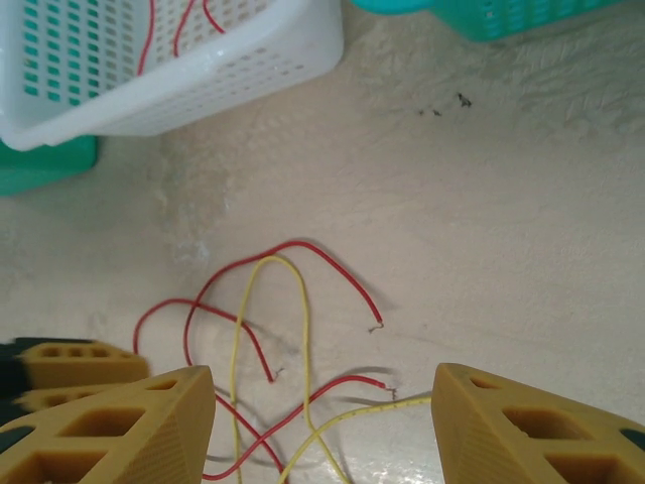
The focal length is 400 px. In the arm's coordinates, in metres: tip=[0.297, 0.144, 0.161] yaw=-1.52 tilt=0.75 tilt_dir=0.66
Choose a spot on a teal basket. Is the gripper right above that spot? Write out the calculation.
Teal basket: pixel (482, 20)
Going straight down, the gripper lands at: (447, 329)
Offset right in the picture ≈ 0.031 m
Offset up in the picture ≈ 0.148 m
Picture right, in the arm's axes = (cos(yaw), sin(yaw)) = (cos(-1.52), sin(-1.52)) = (0.051, -0.999)
Picture up, in the arm's axes = (-sin(yaw), cos(yaw)) = (0.999, 0.051)
Move = offset right × picture right + offset up × picture up = 0.031 × (0.051, -0.999) + 0.148 × (0.999, 0.051) = (0.149, -0.023) m
Target = tip + move = (0.297, 0.144) + (0.149, -0.023) = (0.446, 0.121) m
Length of the move = √(0.149² + (-0.023)²) = 0.151 m
Lined up (within 0.02 m)? 0.151 ≥ 0.02, so no
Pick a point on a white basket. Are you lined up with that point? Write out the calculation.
White basket: pixel (71, 52)
Going straight down, the gripper lands at: (447, 329)
Offset right in the picture ≈ -0.268 m
Offset up in the picture ≈ 0.207 m
Picture right, in the arm's axes = (cos(yaw), sin(yaw)) = (cos(-1.52), sin(-1.52)) = (0.051, -0.999)
Picture up, in the arm's axes = (-sin(yaw), cos(yaw)) = (0.999, 0.051)
Move = offset right × picture right + offset up × picture up = -0.268 × (0.051, -0.999) + 0.207 × (0.999, 0.051) = (0.193, 0.278) m
Target = tip + move = (0.297, 0.144) + (0.193, 0.278) = (0.490, 0.422) m
Length of the move = √(0.193² + 0.278²) = 0.338 m
Lined up (within 0.02 m)? 0.338 ≥ 0.02, so no
